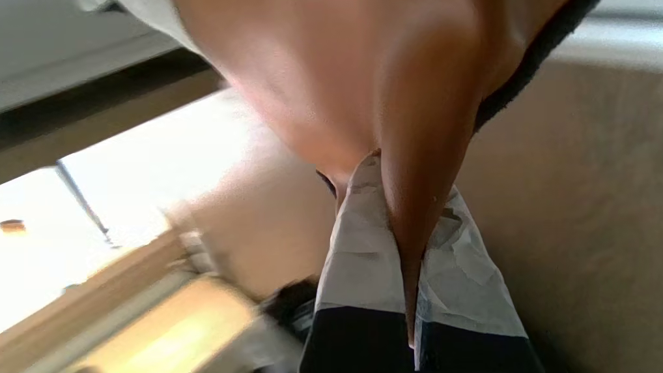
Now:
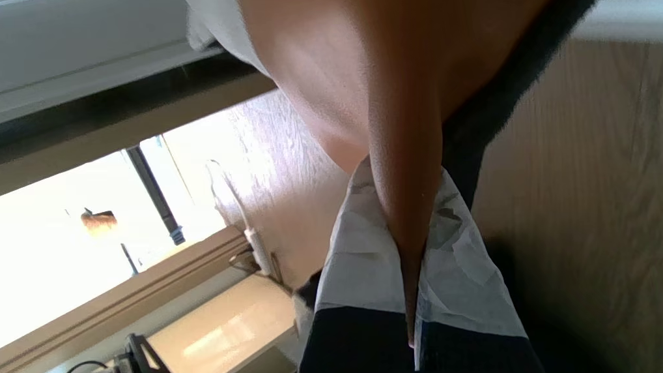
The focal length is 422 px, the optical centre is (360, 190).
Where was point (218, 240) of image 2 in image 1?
[161, 243]
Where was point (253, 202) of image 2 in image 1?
[198, 203]
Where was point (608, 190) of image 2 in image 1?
[566, 194]
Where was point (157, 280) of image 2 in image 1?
[96, 289]
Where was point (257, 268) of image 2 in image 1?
[207, 269]
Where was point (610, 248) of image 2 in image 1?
[567, 247]
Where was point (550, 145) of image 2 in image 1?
[510, 152]
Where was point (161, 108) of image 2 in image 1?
[96, 115]
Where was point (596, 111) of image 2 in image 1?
[554, 120]
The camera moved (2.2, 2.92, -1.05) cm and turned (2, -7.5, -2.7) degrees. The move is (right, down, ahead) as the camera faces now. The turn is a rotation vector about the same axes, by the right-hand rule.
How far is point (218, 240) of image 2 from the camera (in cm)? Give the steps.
In image 1: (161, 243)
Lens distortion: small
Without the rotation = (161, 243) rotated by (-2, 7.5, 2.7) degrees = (222, 247)
Disparity in y = 247 - 240 = 7 px, too small to triangulate
Depth ≈ 192.8 cm
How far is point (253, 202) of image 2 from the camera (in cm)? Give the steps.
In image 1: (198, 203)
Lens distortion: small
Without the rotation = (198, 203) rotated by (-2, 7.5, 2.7) degrees = (258, 211)
Disparity in y = 211 - 202 = 9 px, too small to triangulate
Depth ≈ 155.6 cm
